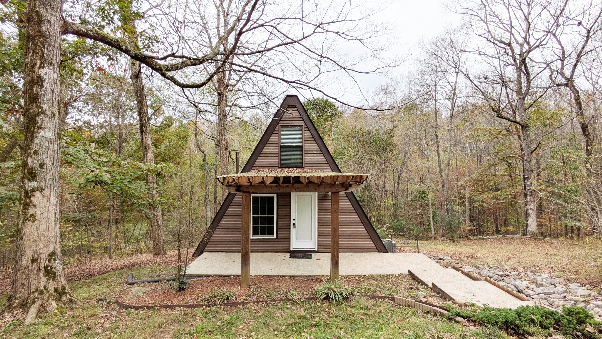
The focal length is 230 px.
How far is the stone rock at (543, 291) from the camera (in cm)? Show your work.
Opposite edges: (533, 290), (553, 291)
Physical span ≈ 36.9 cm
Span in the image = √((553 - 533)² + (291 - 290)²) = 20 px
Distance from the camera = focal length · physical span / span in the image = 230 · 36.9 / 20 = 424.4 cm
